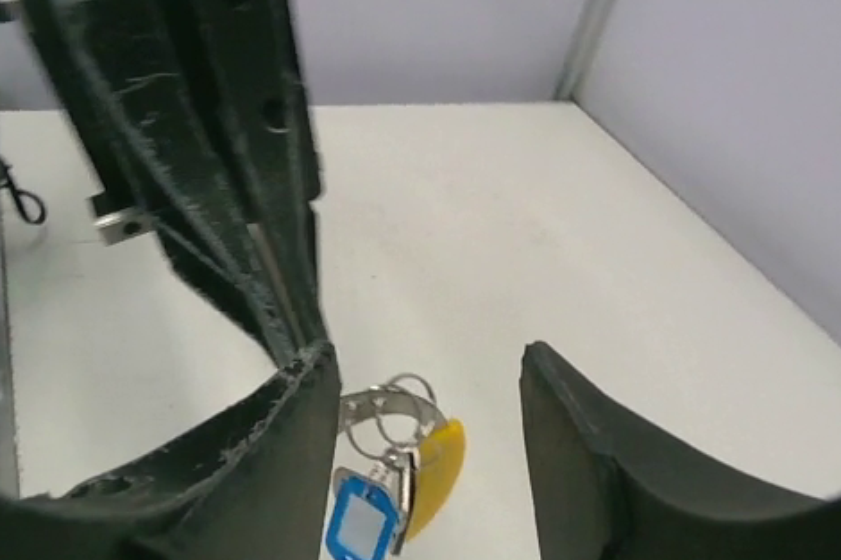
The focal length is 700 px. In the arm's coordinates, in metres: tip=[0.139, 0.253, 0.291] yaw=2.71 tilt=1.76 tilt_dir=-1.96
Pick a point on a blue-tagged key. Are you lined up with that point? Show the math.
Blue-tagged key: pixel (358, 526)
Going straight down, the gripper lands: below the image
Gap right in the image ≈ 0.000 m
Gap up in the image ≈ 0.020 m
Image right, in the arm's axes = (cos(yaw), sin(yaw)) = (cos(2.71), sin(2.71)) = (-0.908, 0.418)
Image up, in the arm's axes = (-sin(yaw), cos(yaw)) = (-0.418, -0.908)
Move = gap right × image right + gap up × image up = 0.000 × (-0.908, 0.418) + 0.020 × (-0.418, -0.908) = (-0.008, -0.018) m
New position = tip + move = (0.139, 0.253) + (-0.008, -0.018) = (0.131, 0.235) m
Distance to move = √((-0.008)² + (-0.018)²) = 0.01970 m
Lined up (within 0.02 m)? 0.01970 < 0.02, so yes
